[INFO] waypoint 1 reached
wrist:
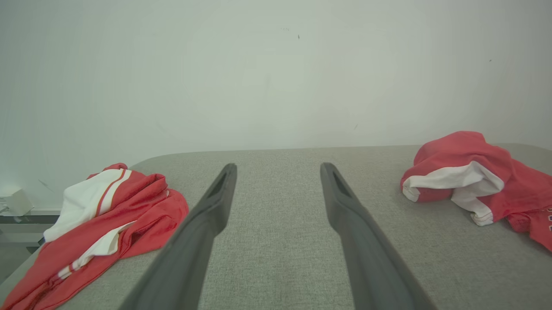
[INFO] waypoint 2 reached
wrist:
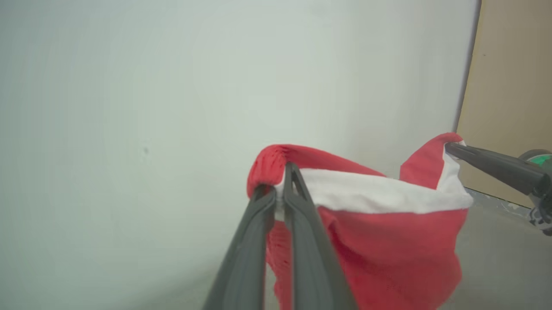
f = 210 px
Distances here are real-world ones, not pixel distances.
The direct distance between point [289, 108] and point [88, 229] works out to 47.9 centimetres.
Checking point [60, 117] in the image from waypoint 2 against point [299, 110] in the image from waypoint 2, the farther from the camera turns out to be point [299, 110] in the image from waypoint 2.
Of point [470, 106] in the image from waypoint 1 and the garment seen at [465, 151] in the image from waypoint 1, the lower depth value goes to the garment seen at [465, 151] in the image from waypoint 1.
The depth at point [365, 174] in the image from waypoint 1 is 36.0 centimetres.
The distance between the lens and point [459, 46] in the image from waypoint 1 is 56.0 centimetres.
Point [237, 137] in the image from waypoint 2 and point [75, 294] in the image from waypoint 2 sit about 43.8 centimetres from each other.
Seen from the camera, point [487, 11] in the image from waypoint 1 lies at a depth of 52.8 centimetres.
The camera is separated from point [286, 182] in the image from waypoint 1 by 34.4 centimetres.
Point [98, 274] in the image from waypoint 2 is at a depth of 39.3 centimetres.
